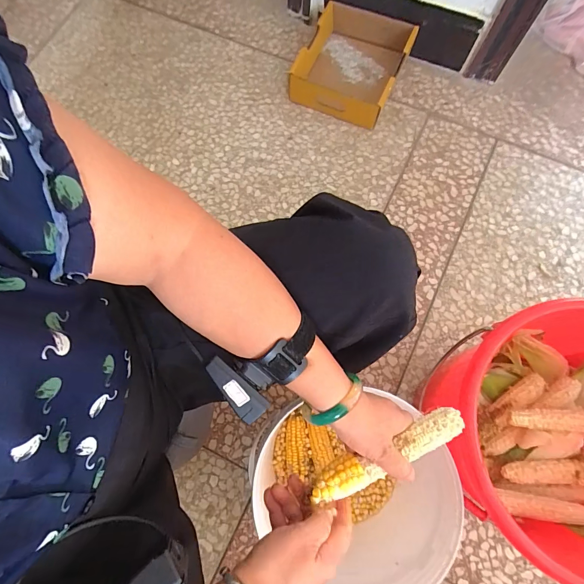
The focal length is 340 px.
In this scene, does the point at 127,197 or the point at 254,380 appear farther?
the point at 254,380

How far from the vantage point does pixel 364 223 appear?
0.300 meters

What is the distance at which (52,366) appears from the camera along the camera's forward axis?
17.7cm

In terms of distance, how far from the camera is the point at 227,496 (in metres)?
0.618

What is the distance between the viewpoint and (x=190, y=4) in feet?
3.139

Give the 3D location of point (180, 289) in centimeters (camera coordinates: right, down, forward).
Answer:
(-8.5, -0.1, 25.5)

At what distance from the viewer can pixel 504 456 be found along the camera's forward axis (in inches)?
19.54

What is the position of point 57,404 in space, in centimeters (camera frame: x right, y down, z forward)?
(-13.9, 6.7, 19.4)

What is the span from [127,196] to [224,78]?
0.836 m

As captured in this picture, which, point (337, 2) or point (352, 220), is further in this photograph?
point (337, 2)

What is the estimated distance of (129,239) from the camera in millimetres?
206

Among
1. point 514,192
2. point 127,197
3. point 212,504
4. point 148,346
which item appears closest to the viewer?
point 127,197

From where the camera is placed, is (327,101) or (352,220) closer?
(352,220)

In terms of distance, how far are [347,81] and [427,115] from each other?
21.5 centimetres

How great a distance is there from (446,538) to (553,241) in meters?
0.662

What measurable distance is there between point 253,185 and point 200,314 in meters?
0.610

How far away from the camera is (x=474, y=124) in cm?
84.6

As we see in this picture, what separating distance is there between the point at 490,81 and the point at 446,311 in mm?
580

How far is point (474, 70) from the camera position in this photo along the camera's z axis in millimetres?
849

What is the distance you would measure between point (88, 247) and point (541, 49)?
3.776 feet

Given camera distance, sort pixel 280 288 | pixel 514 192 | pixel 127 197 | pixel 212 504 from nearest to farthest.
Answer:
pixel 127 197 < pixel 280 288 < pixel 212 504 < pixel 514 192

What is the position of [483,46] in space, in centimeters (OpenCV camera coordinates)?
(42.4, -54.2, 80.0)

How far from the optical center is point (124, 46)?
36.95 inches
